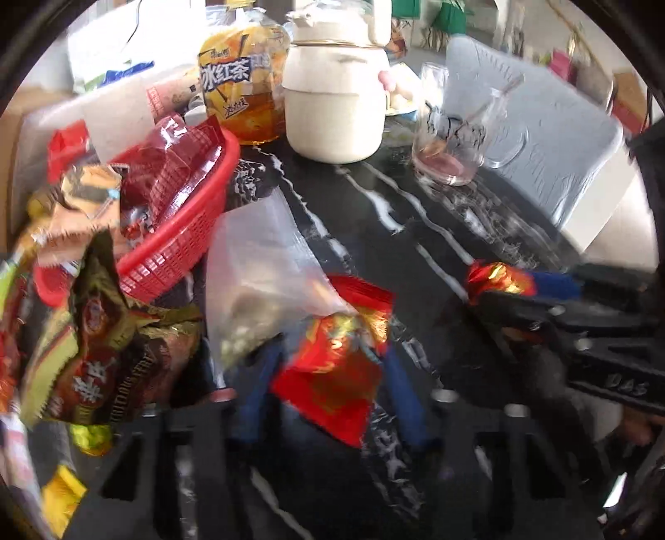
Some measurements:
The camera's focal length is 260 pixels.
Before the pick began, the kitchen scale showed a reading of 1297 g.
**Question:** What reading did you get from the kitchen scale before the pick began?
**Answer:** The kitchen scale read 1297 g.

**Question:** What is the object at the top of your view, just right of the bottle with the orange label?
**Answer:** It is a white jug or thermos-style pot with a handle.

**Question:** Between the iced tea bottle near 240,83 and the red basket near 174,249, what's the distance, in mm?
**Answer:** 205 millimeters

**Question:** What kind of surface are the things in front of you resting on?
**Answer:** A black marble-patterned tabletop with white veins.

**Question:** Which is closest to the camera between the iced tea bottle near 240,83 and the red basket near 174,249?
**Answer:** The red basket

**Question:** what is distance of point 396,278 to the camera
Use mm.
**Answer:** 156 millimeters

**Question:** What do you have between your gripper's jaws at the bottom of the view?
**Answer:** A shiny red and gold wrapped packet is between my gripper's jaws.

